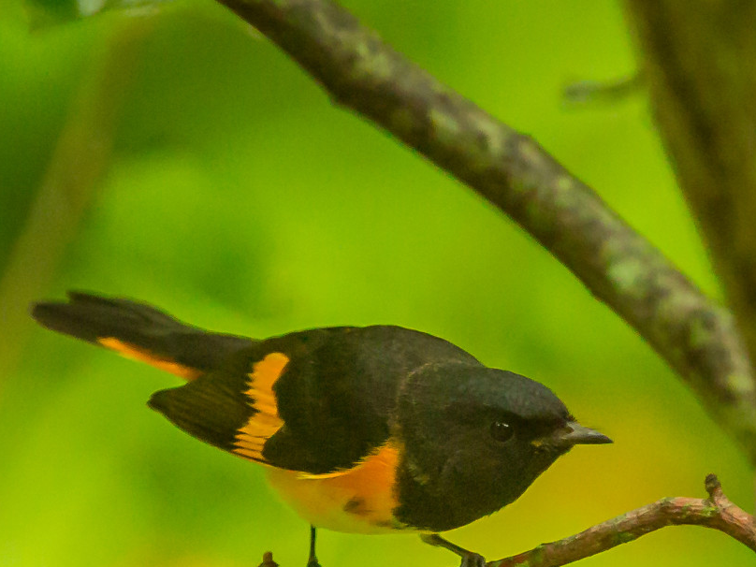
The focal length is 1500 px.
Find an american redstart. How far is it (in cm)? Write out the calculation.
Pixel: (350, 417)
Opposite edges: (38, 321), (608, 441)
Span in the image = sqrt((608 - 38)^2 + (441 - 321)^2) = 582 px
Physical span ≈ 13.9 cm
Depth = focal length * physical span / span in the image = 1500 * 13.9 / 582 = 35.8 cm
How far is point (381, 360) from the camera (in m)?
0.360
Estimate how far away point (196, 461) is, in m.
0.466
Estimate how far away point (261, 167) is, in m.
0.457
